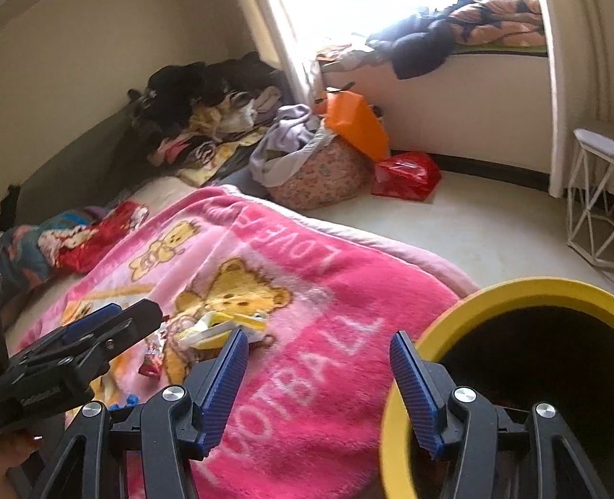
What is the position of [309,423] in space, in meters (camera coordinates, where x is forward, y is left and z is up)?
(0.223, -0.001, -0.150)

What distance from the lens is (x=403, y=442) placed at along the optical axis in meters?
0.161

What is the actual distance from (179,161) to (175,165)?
41 millimetres

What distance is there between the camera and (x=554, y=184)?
0.780m

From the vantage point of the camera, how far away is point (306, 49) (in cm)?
154.7

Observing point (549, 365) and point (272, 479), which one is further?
point (549, 365)

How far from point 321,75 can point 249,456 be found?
1.966m

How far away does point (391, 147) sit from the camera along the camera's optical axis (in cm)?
163.0

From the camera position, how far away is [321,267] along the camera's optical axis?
1.232 feet

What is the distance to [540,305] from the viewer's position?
208 millimetres

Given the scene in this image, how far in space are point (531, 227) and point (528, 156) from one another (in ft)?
1.258

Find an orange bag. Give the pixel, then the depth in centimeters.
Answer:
(354, 123), 137.2 centimeters

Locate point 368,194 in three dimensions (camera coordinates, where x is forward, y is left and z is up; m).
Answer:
(1.538, -0.327, 0.298)

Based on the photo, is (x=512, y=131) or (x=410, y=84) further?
(x=410, y=84)

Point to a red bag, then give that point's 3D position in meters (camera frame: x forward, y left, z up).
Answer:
[405,173], at (1.356, -0.478, 0.376)

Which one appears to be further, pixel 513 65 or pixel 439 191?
pixel 439 191

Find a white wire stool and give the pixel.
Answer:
(609,198)

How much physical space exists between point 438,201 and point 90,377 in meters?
1.412

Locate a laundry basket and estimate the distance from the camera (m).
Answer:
(316,173), 1.453 m

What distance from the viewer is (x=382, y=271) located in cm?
33.4

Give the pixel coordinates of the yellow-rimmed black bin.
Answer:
(561,380)

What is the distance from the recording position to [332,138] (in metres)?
1.389
